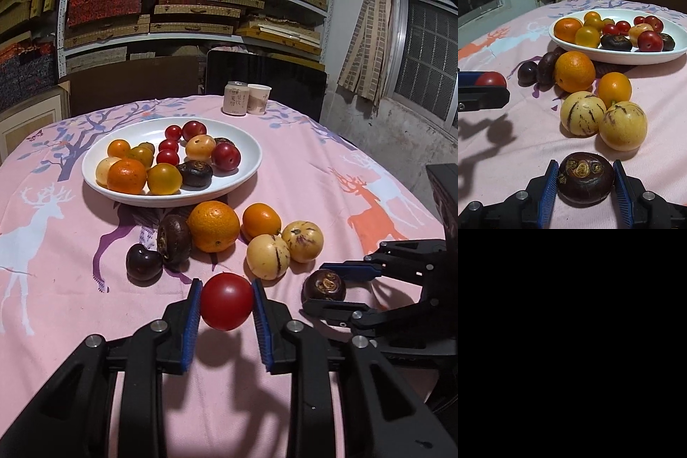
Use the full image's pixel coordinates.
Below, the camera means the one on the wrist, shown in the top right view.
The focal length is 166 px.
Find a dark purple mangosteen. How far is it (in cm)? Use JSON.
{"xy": [586, 183], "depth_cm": 10.1}
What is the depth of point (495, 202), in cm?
11.0
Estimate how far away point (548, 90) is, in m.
0.195
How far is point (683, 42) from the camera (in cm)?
22.3
